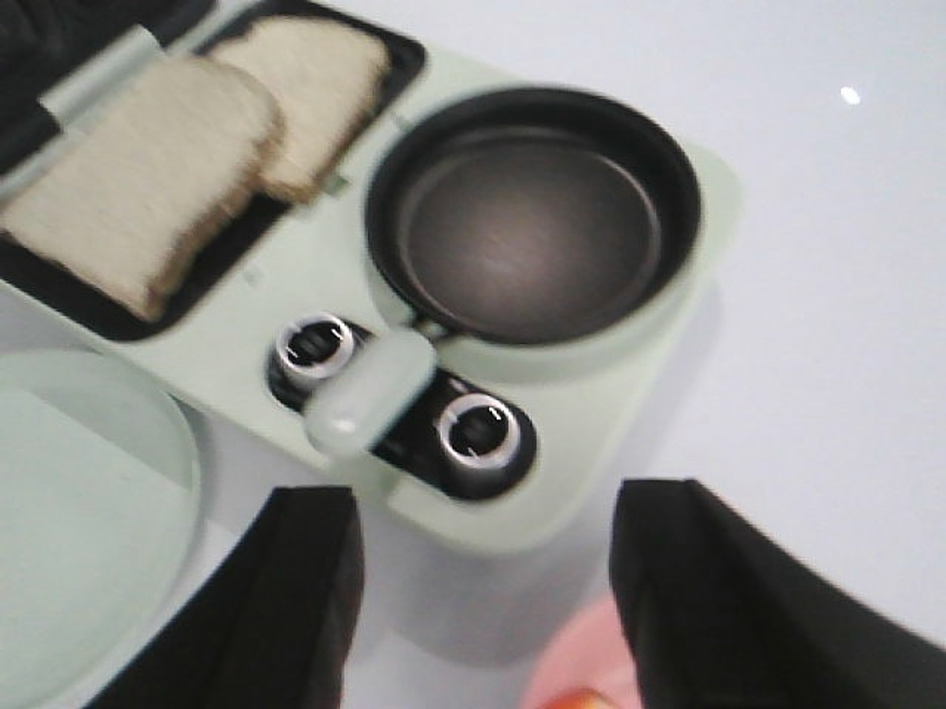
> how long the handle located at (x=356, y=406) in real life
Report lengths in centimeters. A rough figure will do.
Estimated 6 cm.
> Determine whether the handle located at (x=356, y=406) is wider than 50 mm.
no
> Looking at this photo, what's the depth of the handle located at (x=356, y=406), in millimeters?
I'd estimate 280 mm.
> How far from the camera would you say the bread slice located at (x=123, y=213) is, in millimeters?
Approximately 352 mm.
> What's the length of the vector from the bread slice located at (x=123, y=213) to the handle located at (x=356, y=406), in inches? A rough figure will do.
Somewhere around 7 in.
